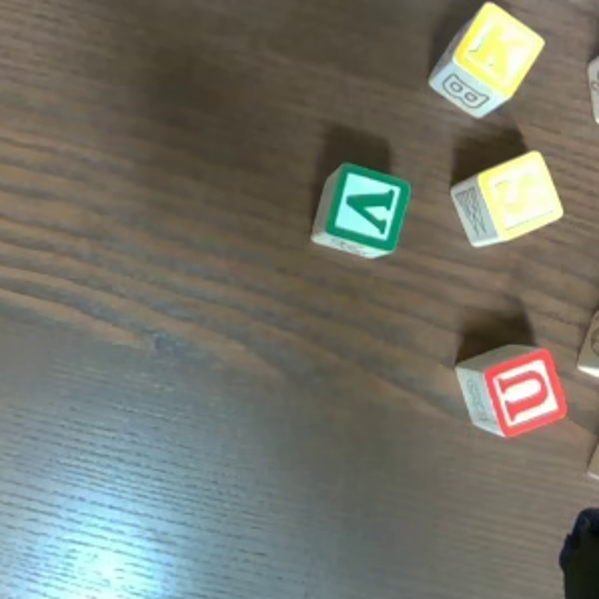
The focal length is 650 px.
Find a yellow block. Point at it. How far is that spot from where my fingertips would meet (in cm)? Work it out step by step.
Where the fingertips would meet: at (238, 548), depth: about 9.5 cm
Yellow block: at (501, 47), depth: about 26.7 cm
Forward = object depth - fingertip depth = 26.7 - 9.5 = 17.2 cm
Right of the fingertips: about 10.7 cm
Down from the fingertips: about -14.6 cm
Total distance = sqrt(forward^2 + right^2 + down^2) = sqrt(17.2^2 + 10.7^2 + (-14.6)^2) = 25.0 cm
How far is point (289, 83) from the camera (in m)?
0.29
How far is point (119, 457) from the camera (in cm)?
28.8
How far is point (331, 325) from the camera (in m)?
0.29
